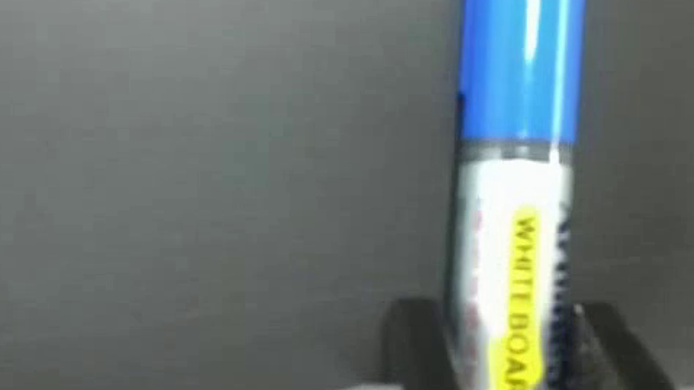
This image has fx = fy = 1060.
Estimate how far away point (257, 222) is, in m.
0.177
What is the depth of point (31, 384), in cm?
17.4
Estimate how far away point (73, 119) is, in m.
0.172
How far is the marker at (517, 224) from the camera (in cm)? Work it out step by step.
Physical size ≈ 1.8 cm
Edges: (453, 221), (567, 228)
Size in the image = √((567 − 453)² + (228 − 221)²) = 114 px
Distance from the camera = focal length × physical size ÷ size in the image = 1060 × 1.8 ÷ 114 = 16.7 cm
